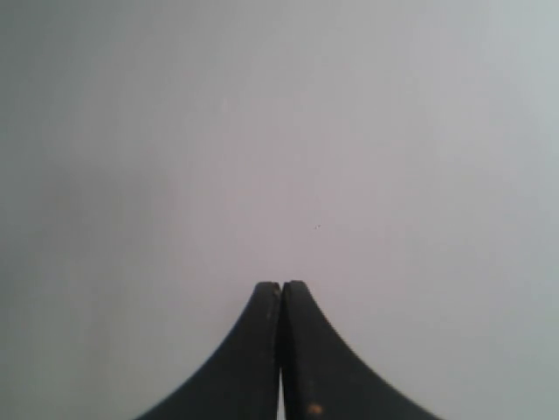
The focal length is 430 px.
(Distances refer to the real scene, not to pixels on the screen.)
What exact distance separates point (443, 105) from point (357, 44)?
139 millimetres

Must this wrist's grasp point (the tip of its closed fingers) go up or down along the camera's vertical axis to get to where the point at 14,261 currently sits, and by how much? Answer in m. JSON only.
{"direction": "down", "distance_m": 0.066}

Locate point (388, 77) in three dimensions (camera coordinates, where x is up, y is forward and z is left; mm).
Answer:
(154, 573, -146)

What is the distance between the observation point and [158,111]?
0.621 m

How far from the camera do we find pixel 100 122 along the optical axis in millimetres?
633

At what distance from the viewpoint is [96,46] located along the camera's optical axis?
63.6 centimetres

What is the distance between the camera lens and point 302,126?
1.935 feet

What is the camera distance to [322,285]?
57.2cm

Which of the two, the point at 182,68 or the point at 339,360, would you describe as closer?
the point at 339,360

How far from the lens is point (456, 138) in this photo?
555 millimetres

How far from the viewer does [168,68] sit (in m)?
0.620

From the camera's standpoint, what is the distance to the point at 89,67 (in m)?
0.637

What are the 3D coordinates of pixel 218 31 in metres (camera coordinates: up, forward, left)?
(0.227, 0.610, 0.083)

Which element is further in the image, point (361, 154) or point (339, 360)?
point (361, 154)

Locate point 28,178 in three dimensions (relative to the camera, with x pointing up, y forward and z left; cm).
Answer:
(2.3, 64.3, 36.9)

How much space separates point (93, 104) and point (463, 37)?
1.700 feet

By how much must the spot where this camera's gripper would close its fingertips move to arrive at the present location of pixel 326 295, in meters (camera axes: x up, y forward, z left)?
(-0.101, 0.450, -0.062)

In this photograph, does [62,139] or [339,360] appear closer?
[339,360]

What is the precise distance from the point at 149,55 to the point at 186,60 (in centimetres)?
5.6

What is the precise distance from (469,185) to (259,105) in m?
0.295

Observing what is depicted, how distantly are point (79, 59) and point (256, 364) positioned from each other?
671mm

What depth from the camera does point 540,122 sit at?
1.764ft

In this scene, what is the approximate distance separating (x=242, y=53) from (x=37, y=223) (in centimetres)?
38.7

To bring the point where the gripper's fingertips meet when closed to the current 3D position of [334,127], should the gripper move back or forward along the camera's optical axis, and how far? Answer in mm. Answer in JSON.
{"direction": "forward", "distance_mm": 463}

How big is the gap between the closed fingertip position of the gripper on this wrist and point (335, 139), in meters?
0.480
